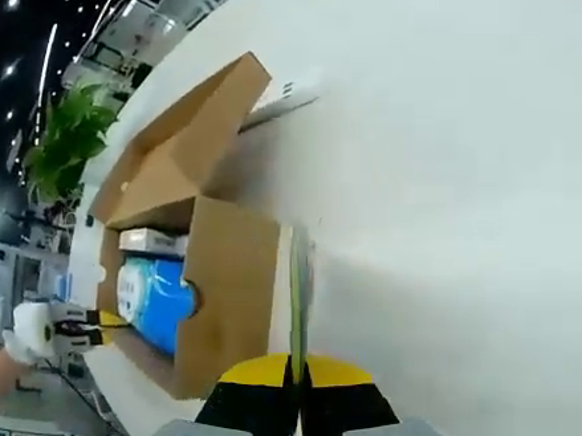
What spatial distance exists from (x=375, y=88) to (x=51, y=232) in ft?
16.435

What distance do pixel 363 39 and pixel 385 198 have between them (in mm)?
213

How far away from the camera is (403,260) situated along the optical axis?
198 mm

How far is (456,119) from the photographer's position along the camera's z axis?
0.195 meters

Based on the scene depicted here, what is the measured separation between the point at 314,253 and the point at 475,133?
0.176 meters

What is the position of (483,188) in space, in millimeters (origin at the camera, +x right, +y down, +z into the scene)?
(142, -23, 172)

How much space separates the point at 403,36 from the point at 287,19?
10.35 inches

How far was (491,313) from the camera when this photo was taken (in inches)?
5.75

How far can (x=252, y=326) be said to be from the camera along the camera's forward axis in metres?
0.230

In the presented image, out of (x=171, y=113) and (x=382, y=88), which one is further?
(x=171, y=113)

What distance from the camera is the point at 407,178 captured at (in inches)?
8.39

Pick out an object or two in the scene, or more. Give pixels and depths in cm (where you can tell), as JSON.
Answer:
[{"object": "green plant", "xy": [66, 153], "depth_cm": 54.7}, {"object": "box", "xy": [219, 290]}, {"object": "broad white table", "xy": [477, 172], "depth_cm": 17.7}, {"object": "blue pack", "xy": [153, 298]}]

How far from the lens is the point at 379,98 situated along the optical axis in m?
0.250

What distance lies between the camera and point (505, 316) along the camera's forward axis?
5.46 inches

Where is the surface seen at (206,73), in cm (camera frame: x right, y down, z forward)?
(-19.2, -33.4, 56.1)

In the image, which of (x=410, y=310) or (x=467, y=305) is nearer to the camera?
(x=467, y=305)

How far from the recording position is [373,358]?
190 mm
